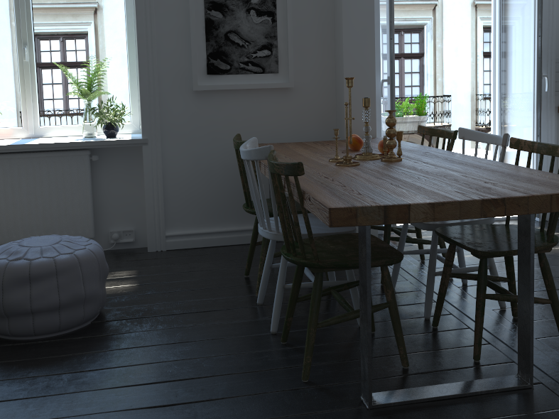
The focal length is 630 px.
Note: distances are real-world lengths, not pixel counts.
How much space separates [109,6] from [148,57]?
69cm

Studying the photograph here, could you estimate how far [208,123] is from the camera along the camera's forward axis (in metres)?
4.20

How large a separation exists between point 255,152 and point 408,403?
1169 mm

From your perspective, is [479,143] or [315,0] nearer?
[315,0]

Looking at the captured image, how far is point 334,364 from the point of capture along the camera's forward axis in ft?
8.28

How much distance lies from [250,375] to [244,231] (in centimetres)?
199

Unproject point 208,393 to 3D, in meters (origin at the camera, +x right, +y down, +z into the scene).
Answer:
(-0.26, 0.66, 2.33)

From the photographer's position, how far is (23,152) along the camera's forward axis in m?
4.11

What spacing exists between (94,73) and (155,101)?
52 cm

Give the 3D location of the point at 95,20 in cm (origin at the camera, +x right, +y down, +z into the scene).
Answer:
(-133, -135, 438)

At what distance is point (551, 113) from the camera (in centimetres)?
466

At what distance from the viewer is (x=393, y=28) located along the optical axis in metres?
4.22

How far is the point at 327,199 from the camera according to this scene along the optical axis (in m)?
2.05

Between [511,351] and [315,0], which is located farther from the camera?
[315,0]

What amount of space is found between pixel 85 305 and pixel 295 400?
1181mm

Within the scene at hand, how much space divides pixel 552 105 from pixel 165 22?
2.90 metres

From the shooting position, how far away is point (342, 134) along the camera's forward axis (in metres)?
4.26

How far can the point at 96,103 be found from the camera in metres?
4.49

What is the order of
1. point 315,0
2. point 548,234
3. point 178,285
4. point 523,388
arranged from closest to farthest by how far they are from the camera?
point 523,388 → point 548,234 → point 178,285 → point 315,0

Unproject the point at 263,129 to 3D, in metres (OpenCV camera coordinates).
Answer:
(-0.11, -0.55, 4.28)

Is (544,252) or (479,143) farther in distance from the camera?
(479,143)

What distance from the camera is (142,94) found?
405cm

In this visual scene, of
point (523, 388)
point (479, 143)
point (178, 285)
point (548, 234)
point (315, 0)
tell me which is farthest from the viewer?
point (479, 143)
